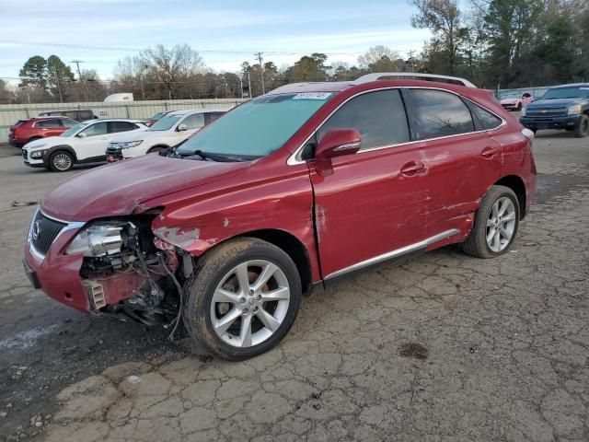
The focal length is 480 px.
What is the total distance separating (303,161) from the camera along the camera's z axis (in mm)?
3338

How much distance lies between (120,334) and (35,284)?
791mm

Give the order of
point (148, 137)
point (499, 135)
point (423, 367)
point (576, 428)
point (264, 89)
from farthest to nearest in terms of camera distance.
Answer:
point (264, 89)
point (148, 137)
point (499, 135)
point (423, 367)
point (576, 428)

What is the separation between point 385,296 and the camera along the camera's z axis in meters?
4.11

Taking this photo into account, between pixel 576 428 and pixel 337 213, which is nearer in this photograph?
pixel 576 428

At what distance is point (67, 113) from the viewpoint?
25.2 m

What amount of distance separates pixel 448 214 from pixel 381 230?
0.90 meters

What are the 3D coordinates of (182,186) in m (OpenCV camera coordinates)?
(-0.70, -0.22, 2.97)

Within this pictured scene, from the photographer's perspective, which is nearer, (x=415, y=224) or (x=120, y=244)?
(x=120, y=244)

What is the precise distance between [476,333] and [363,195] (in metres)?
1.28

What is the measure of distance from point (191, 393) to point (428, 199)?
94.5 inches

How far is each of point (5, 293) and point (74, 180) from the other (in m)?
1.70

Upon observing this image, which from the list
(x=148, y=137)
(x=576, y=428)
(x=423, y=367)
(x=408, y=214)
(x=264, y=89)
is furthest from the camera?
(x=264, y=89)

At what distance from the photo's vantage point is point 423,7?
191 ft

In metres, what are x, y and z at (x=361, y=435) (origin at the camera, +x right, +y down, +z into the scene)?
(0.34, 1.10, 2.45)

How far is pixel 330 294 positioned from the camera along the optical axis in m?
4.22

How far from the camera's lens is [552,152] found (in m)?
13.3

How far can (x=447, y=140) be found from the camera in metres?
4.21

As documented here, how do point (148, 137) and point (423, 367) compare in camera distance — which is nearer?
point (423, 367)

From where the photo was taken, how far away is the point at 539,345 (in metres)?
3.21

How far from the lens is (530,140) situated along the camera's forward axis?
5.08 m

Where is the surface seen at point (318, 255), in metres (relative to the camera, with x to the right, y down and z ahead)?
(0.17, 0.24, 3.38)

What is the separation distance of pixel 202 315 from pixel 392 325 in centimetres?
147
